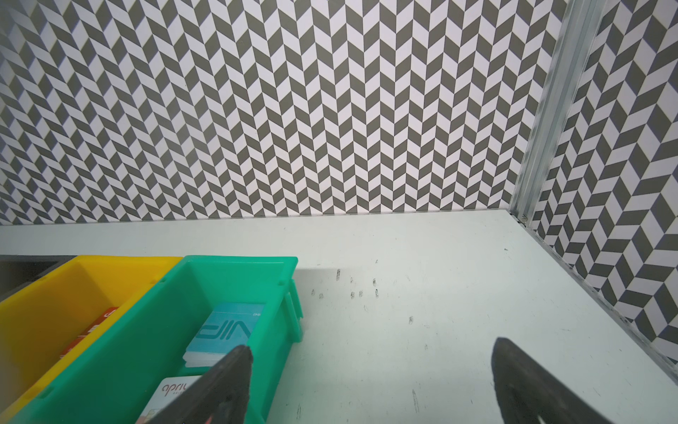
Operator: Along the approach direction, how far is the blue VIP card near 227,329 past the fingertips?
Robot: 10.9 cm
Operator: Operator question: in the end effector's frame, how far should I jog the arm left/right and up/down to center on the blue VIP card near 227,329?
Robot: left 13.5 cm, then down 11.6 cm
